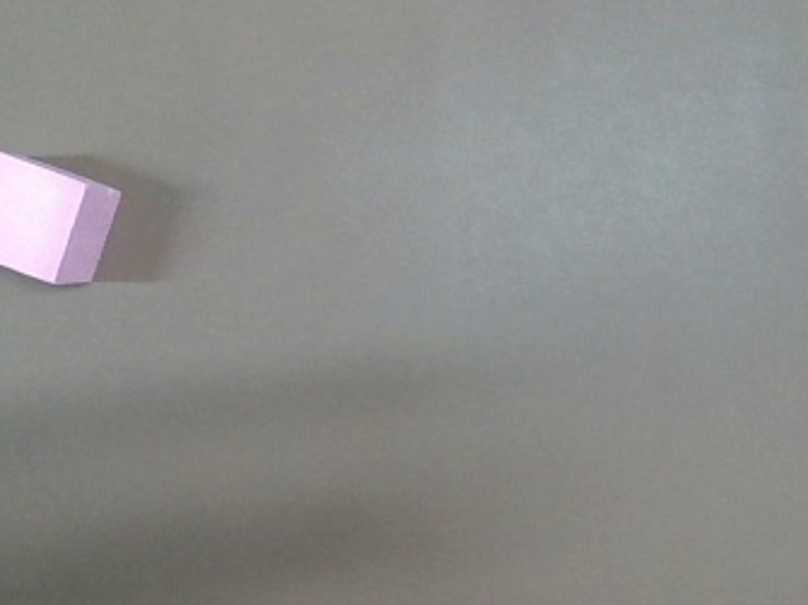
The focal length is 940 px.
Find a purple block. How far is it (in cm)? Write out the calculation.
Pixel: (34, 218)
Opposite edges: (16, 272), (51, 166)
Apparent span = √((51 − 16)² + (272 − 166)²) = 112 px
Actual span ≈ 6.1 cm
Depth = focal length × actual span / apparent span = 940 × 6.1 / 112 = 51.2 cm
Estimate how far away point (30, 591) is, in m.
0.59
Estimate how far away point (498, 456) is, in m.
0.59
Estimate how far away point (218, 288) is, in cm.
57.5
